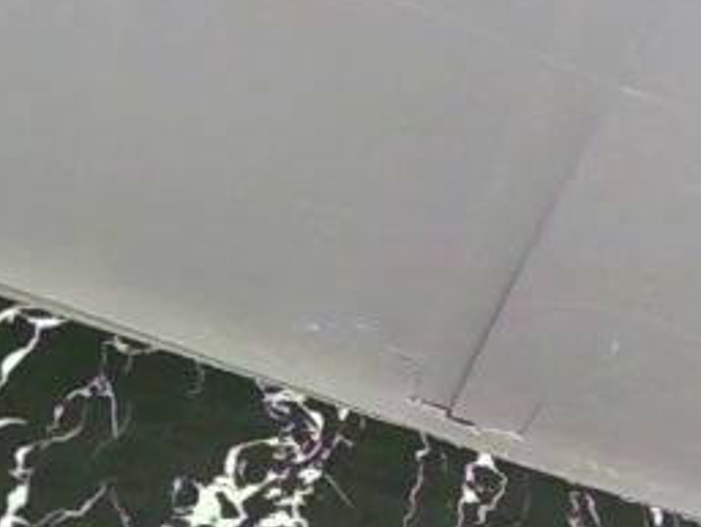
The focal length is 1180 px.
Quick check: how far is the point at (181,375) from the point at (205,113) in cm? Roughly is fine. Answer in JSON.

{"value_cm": 15}

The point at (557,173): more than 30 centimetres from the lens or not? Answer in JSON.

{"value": true}

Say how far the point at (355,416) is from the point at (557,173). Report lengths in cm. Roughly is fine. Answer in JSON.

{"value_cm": 18}

